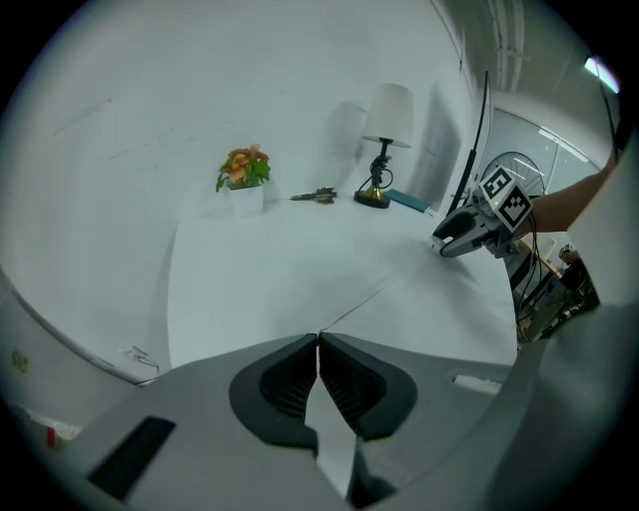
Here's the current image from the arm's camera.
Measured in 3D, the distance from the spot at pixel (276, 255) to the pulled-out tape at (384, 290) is 6.6 inches.
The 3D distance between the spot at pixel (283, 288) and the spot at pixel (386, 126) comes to 19.4 inches.
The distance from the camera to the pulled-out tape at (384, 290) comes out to 7.7 inches.
